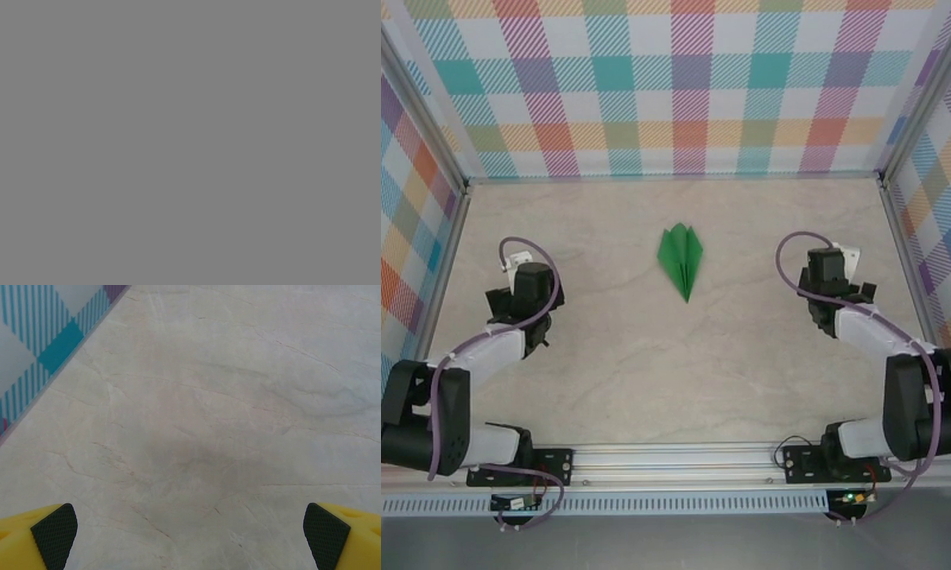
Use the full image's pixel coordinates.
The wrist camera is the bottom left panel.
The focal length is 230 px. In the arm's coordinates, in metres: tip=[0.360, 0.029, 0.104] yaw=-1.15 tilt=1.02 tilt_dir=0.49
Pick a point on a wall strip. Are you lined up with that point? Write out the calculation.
Wall strip: pixel (41, 338)
Spot straight below the gripper: (202, 541)
Error right in the picture: about -0.207 m
Error up in the picture: about 0.253 m
Picture right, in the arm's axes = (cos(yaw), sin(yaw)) = (cos(-1.15), sin(-1.15)) = (0.408, -0.913)
Picture up, in the arm's axes = (-sin(yaw), cos(yaw)) = (0.913, 0.408)
Move = error right * picture right + error up * picture up = -0.207 * (0.408, -0.913) + 0.253 * (0.913, 0.408) = (0.147, 0.292) m
Target = tip + move = (0.360, 0.029) + (0.147, 0.292) = (0.507, 0.321) m
Distance to move = sqrt(0.147^2 + 0.292^2) = 0.327 m
Lined up (within 0.02 m)? 0.327 >= 0.02, so no
